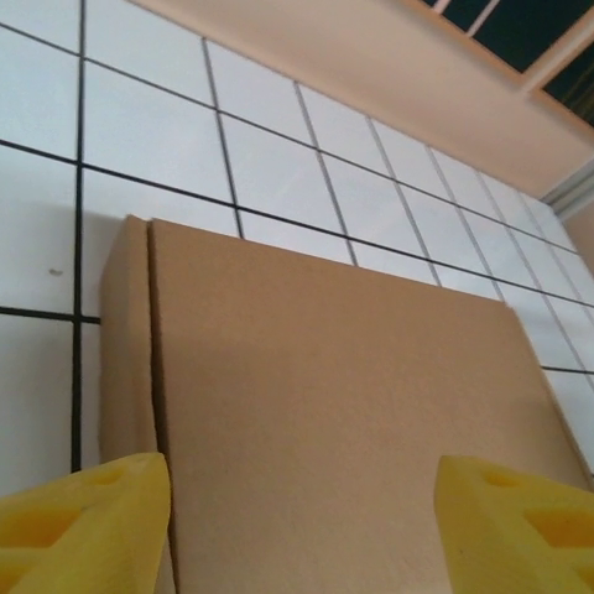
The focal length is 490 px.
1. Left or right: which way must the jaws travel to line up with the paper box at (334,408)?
right
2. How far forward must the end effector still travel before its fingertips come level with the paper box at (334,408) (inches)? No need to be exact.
4 inches
